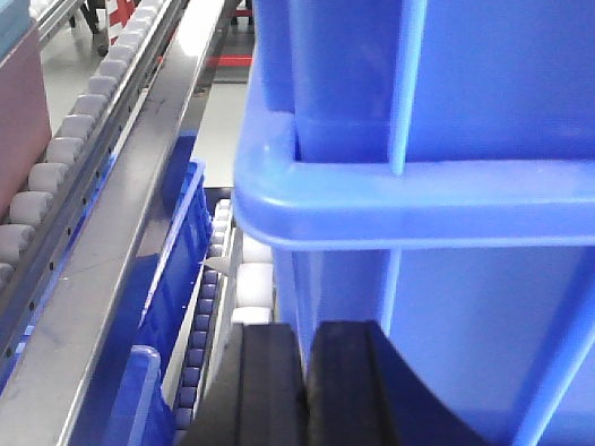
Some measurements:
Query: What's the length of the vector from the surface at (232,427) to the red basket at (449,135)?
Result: I'd need a view that shows the red basket, and this one doesn't.
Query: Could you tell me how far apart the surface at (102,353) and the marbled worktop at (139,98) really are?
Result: I don't see any marbled worktop in this image.
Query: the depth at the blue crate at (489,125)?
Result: About 15.1 cm
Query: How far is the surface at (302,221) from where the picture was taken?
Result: About 14.8 cm
